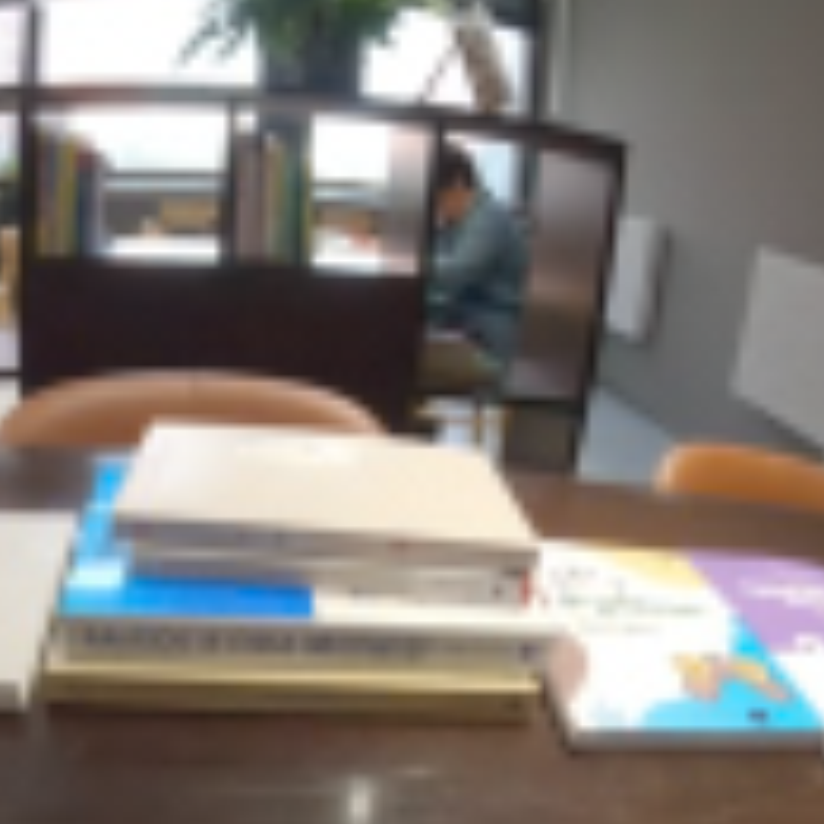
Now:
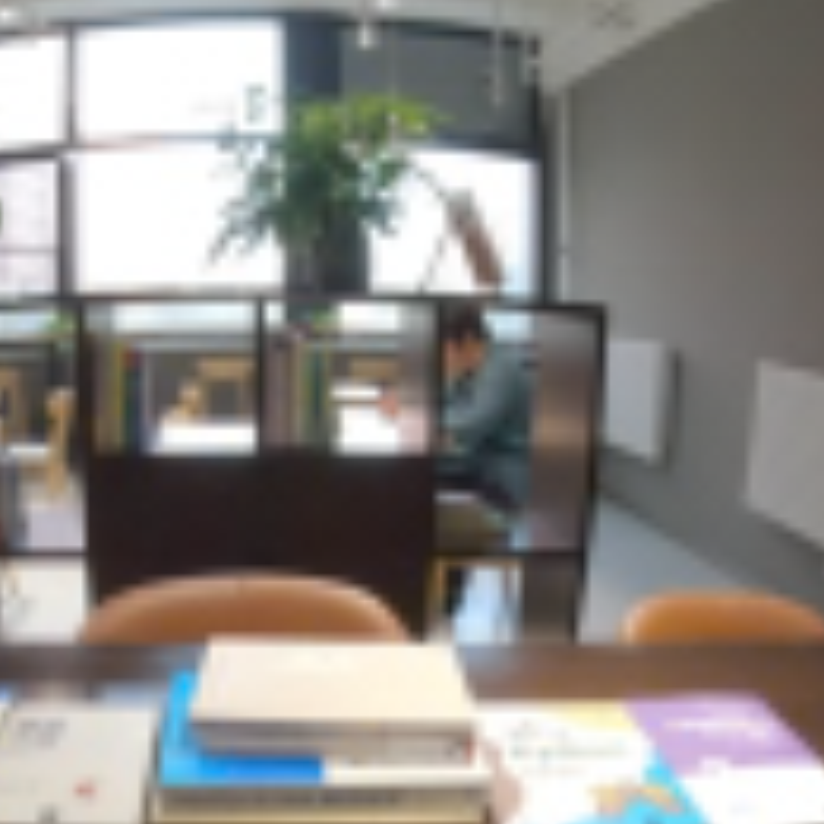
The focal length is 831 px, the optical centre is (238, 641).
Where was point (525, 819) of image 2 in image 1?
[595, 694]
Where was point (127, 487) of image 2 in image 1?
[70, 295]
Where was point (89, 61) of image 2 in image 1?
out of view
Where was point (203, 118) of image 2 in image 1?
out of view
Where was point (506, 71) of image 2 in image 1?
out of view
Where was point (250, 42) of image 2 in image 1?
out of view
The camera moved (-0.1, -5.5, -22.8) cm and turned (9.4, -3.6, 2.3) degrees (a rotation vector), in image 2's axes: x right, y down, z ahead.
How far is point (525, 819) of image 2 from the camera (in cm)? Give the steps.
Match in image 1: (595, 694)
Lens distortion: too large to triangulate
Estimated depth ~ 66.8 cm
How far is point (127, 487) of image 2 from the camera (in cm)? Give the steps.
Match in image 1: (70, 295)
Lens distortion: too large to triangulate
Estimated depth ~ 181.0 cm
